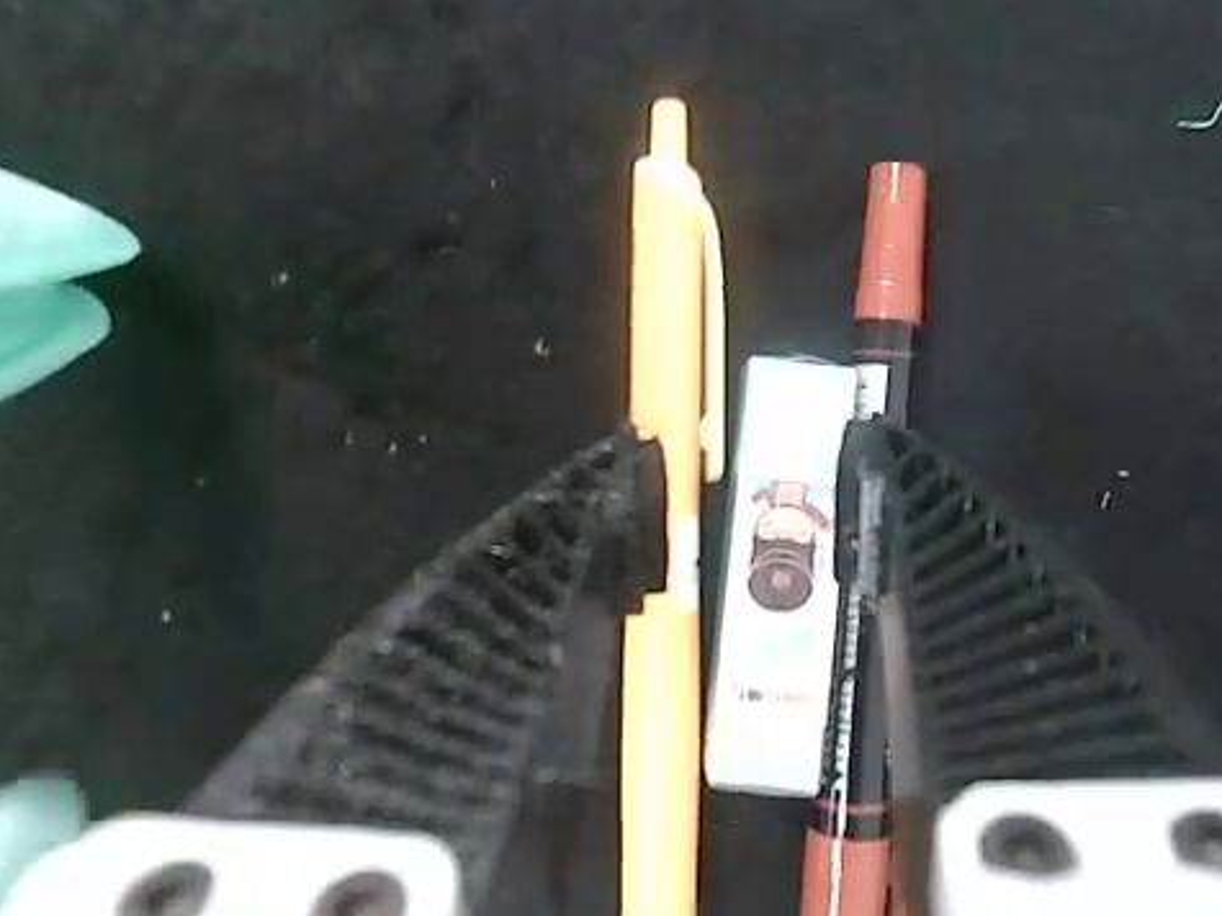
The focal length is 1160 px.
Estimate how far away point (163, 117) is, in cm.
18.3
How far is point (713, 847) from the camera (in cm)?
17.3
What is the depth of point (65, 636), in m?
0.17
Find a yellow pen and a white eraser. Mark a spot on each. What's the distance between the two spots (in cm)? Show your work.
Yellow pen: at (680, 346), depth ≈ 17.0 cm
White eraser: at (770, 662), depth ≈ 16.4 cm
Offset across the image ≈ 4.6 cm
Depth offset = 17.0 - 16.4 = 0.6 cm
Total distance = √(offset across the image² + depth offset²) = √(4.6² + 0.6²) = 4.6 cm
